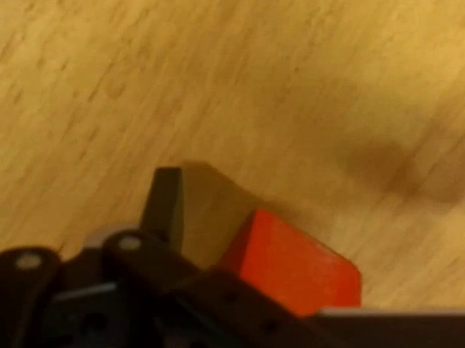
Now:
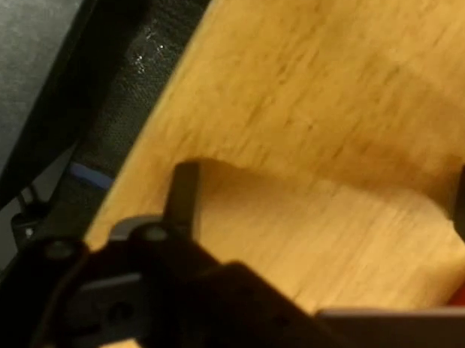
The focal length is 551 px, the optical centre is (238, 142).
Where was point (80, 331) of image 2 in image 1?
on the gripper
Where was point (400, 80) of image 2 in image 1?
[151, 22]
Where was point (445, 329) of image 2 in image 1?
on the gripper
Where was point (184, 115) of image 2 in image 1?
out of view
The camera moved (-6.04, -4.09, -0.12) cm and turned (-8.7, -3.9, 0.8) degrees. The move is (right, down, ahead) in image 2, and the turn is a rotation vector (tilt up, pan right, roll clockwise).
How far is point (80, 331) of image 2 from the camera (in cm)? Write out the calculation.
Match in image 1: it moves with the camera, so can't triangulate
Depth ≈ 11.1 cm
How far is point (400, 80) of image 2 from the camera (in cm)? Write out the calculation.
Match in image 1: (151, 22)
Lens distortion: small
Corrected for the turn = (151, 22) rotated by (8.7, 3.9, -0.8) degrees = (184, -67)
Shift in x = 184 - 400 = -216 px
Pixels from centre = 184 - 238 = -54 px
Depth = (focal length · move right - pixels from centre · move ahead) / shift = (551 · (-6.04) - (-54) · (-0.12)) / (-216) = (-3328.04 - 6.48) / (-216) = -3334.52 / (-216) = 15.4 cm
